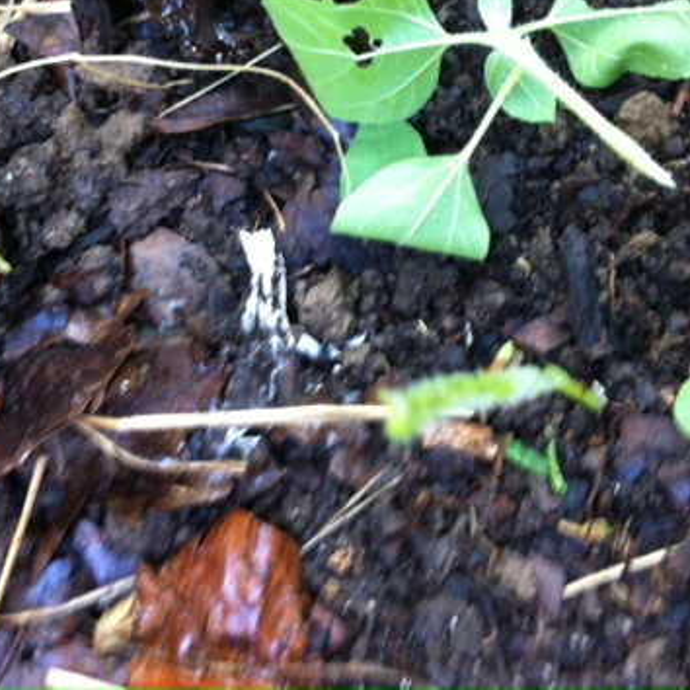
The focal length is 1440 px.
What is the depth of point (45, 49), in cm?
38.8
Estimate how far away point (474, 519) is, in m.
0.32
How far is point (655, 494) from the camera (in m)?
0.32
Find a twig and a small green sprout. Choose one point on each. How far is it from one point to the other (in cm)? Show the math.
Twig: pixel (242, 418), depth ~ 33.3 cm
Small green sprout: pixel (404, 75), depth ~ 36.0 cm
Difference across the image ~ 9.0 cm
Depth difference = 36.0 - 33.3 = 2.7 cm
Distance = sqrt(difference across the image**2 + depth difference**2) = sqrt(9.0**2 + 2.7**2) = 9.4 cm
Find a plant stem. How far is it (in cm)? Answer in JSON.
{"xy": [575, 104], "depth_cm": 34.4}
